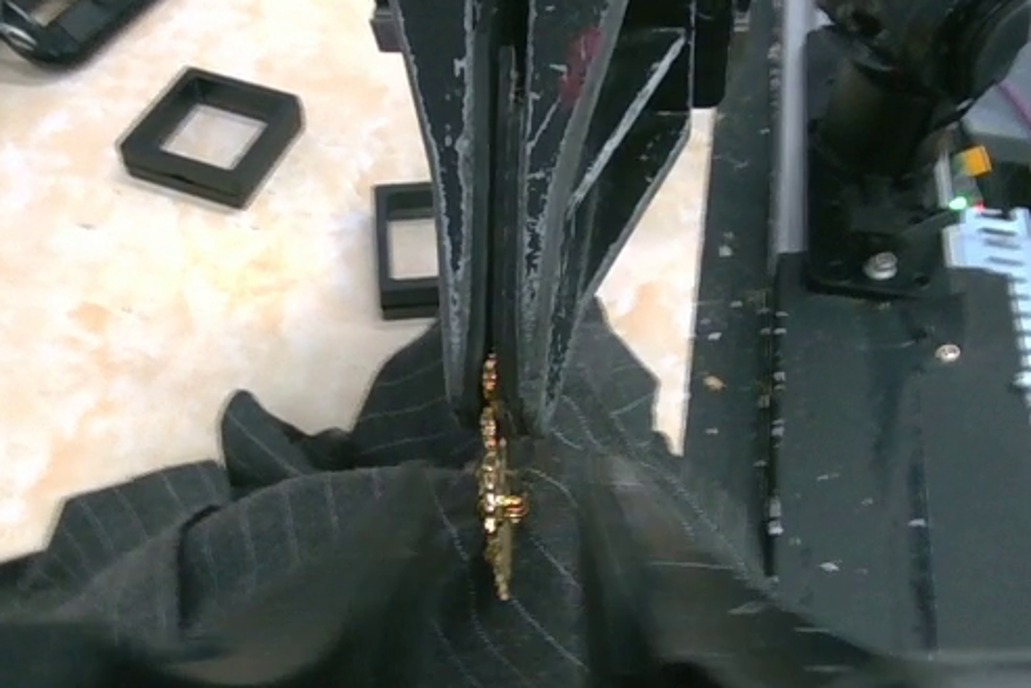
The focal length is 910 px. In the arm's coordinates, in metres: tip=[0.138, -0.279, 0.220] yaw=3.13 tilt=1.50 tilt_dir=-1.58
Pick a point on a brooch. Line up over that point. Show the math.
Brooch: at (500, 498)
Going straight down, the gripper lands at: (516, 479)
Gap right in the picture ~ -0.003 m
Gap up in the picture ~ -0.004 m
Picture right, in the arm's axes = (cos(yaw), sin(yaw)) = (cos(3.13), sin(3.13)) = (-1.000, 0.012)
Picture up, in the arm's axes = (-sin(yaw), cos(yaw)) = (-0.012, -1.000)
Move = gap right * picture right + gap up * picture up = -0.003 * (-1.000, 0.012) + (-0.004) * (-0.012, -1.000) = (0.003, 0.004) m
Goal = tip + move = (0.138, -0.279) + (0.003, 0.004) = (0.141, -0.275) m
Distance to move = sqrt(0.003**2 + 0.004**2) = 0.005 m
Lined up already (within 0.02 m)? 0.005 < 0.02, so yes
